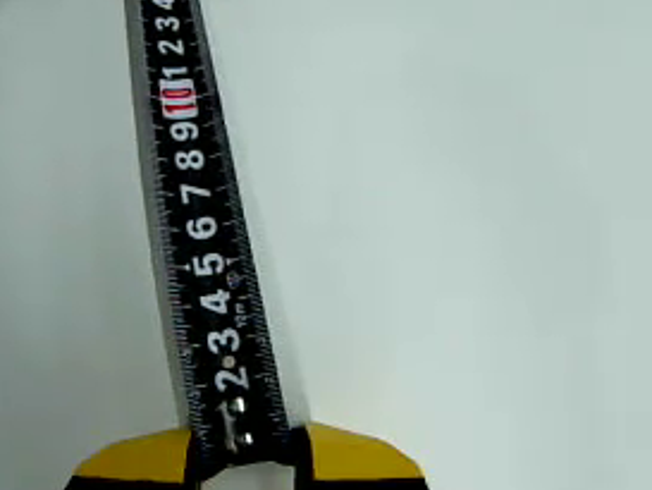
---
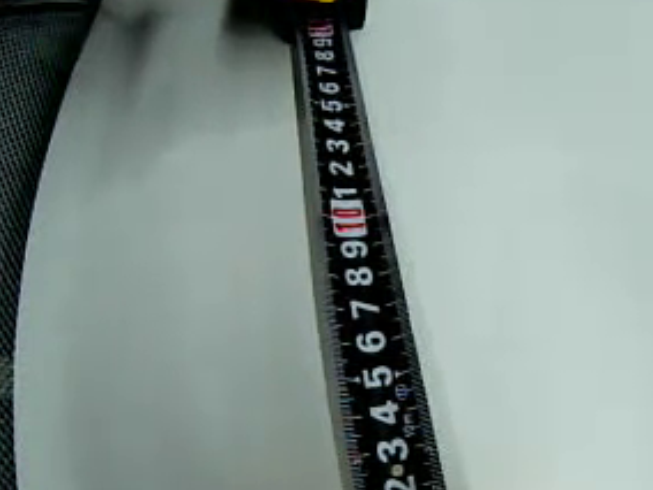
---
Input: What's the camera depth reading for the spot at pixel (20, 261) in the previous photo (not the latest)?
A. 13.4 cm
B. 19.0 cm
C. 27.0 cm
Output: A. 13.4 cm
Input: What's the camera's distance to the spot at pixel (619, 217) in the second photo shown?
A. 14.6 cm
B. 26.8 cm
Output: A. 14.6 cm
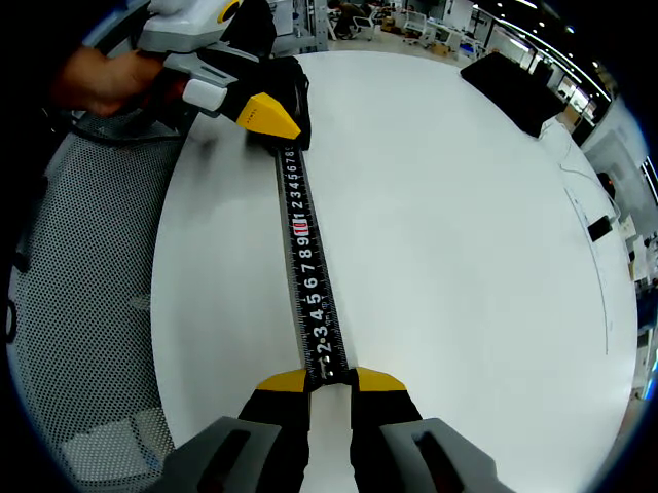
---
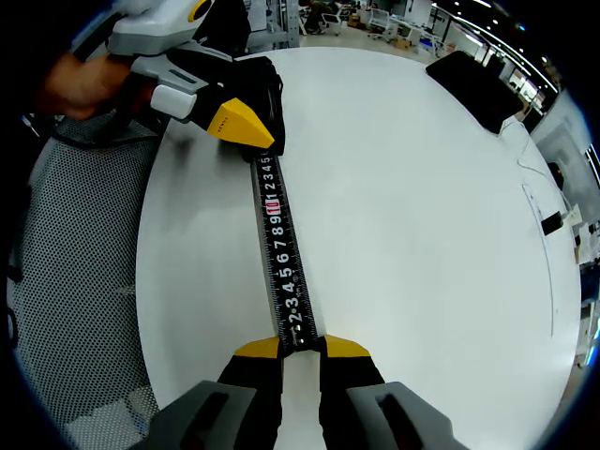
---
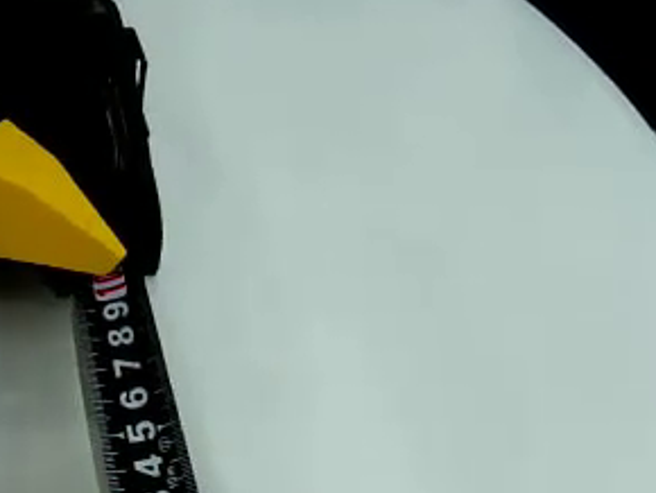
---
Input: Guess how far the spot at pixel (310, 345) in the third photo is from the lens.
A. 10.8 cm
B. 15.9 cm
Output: A. 10.8 cm
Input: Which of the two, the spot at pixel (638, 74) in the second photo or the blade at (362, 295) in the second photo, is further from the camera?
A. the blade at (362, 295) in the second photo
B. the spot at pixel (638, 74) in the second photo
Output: B. the spot at pixel (638, 74) in the second photo
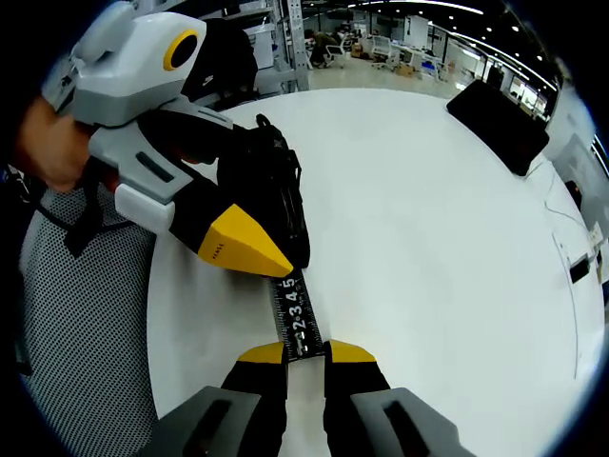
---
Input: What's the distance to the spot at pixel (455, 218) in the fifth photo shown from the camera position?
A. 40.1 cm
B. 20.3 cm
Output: B. 20.3 cm
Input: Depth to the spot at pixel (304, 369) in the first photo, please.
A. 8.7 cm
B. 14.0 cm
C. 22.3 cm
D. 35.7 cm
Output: B. 14.0 cm
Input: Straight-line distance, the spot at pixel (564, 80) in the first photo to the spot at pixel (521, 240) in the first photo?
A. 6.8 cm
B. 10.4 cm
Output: A. 6.8 cm
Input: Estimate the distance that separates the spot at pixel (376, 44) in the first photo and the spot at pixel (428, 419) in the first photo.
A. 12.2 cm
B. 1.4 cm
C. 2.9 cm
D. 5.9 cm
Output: A. 12.2 cm
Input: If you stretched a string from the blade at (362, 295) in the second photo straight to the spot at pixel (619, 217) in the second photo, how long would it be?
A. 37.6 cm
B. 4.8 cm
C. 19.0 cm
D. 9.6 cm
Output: D. 9.6 cm
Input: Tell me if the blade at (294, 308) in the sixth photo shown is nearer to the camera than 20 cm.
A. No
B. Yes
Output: B. Yes
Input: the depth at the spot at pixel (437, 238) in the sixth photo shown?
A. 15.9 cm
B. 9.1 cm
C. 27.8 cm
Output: A. 15.9 cm
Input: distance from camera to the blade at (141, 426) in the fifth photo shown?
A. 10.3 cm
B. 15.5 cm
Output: A. 10.3 cm
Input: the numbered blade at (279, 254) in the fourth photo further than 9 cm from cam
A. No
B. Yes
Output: B. Yes
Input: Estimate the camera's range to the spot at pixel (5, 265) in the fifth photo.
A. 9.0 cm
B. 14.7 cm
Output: B. 14.7 cm
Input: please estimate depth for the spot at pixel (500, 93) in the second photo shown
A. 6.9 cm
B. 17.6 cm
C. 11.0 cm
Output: B. 17.6 cm
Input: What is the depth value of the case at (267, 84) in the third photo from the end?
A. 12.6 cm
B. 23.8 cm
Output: A. 12.6 cm
